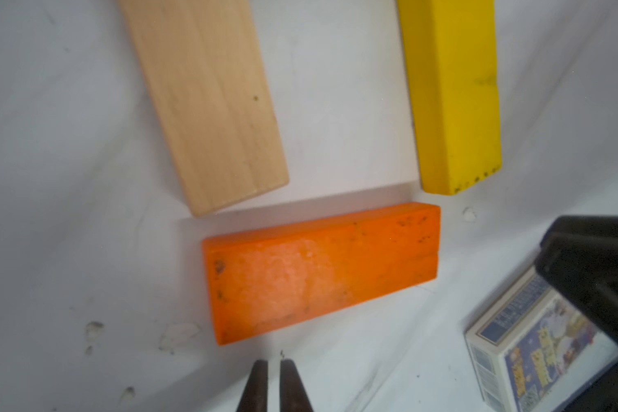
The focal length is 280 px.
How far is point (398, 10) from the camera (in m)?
0.10
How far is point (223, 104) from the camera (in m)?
0.07
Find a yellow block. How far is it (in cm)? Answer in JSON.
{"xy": [447, 21], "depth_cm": 9.0}
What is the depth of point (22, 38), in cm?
6.3
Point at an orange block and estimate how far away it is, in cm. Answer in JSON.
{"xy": [290, 273], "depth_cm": 8.7}
